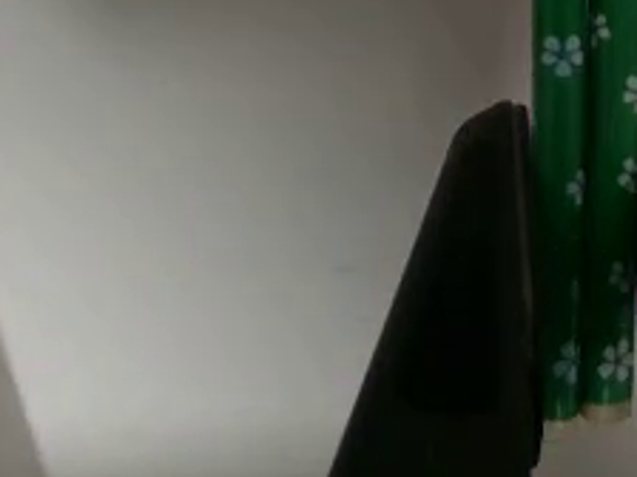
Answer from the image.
(1) The spot at pixel (368, 166) — depth? (Unit: centimeters)
Solution: 17.7 cm.
(2) The spot at pixel (18, 134) — depth? (Unit: centimeters)
Solution: 17.7 cm.
(3) Where along the depth axis is the spot at pixel (371, 285), counting from the camera? (Unit: centimeters)
Solution: 18.7 cm.
(4) From the viewpoint of this shot, is the spot at pixel (345, 342) under 30 cm away?
Solution: Yes.
(5) Depth to the spot at pixel (189, 205), please. (Unit: centimeters)
Solution: 18.4 cm.
